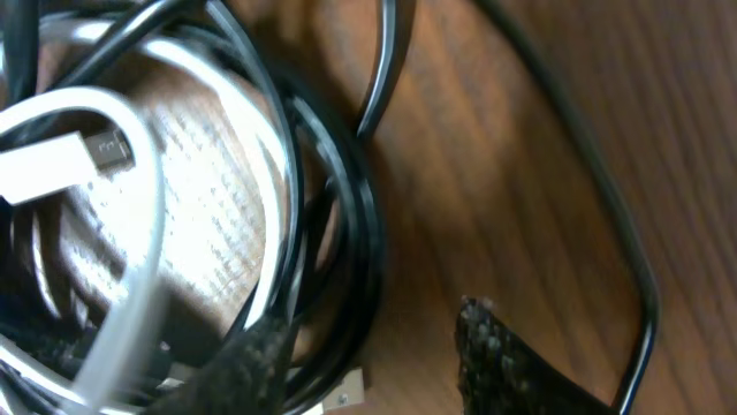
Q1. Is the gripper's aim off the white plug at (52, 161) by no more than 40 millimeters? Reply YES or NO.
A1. NO

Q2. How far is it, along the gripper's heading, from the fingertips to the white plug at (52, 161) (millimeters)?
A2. The forward offset of the white plug at (52, 161) from the gripper's fingertips along the gripper's pointing direction is 11 millimeters.

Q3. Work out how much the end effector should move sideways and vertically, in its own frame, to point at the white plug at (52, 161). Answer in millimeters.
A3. To center the white plug at (52, 161) on the tool axis, the gripper moves 73 millimeters left and 44 millimeters up.

